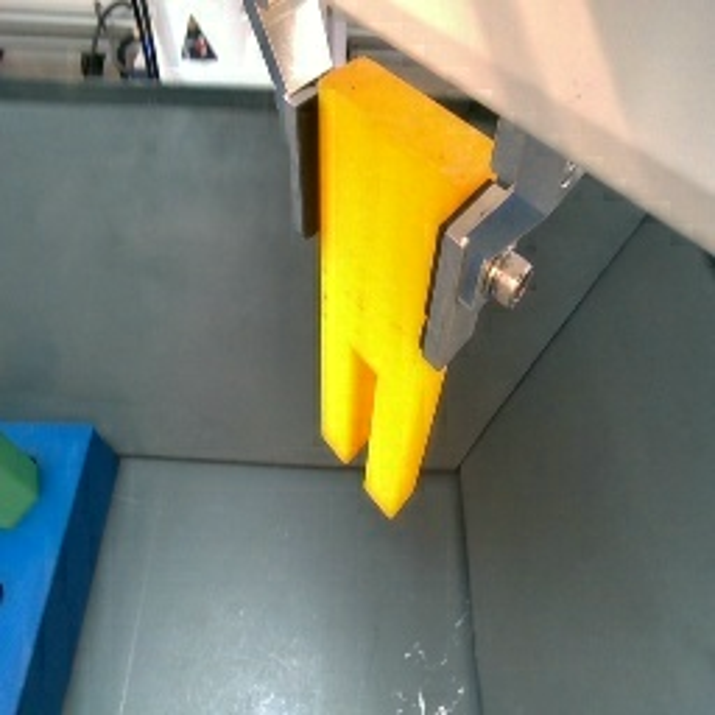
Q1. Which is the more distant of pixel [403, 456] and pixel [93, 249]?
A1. pixel [93, 249]

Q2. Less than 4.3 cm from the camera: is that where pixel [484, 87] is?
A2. no

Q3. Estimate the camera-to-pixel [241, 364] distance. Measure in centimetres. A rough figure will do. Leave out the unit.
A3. 35

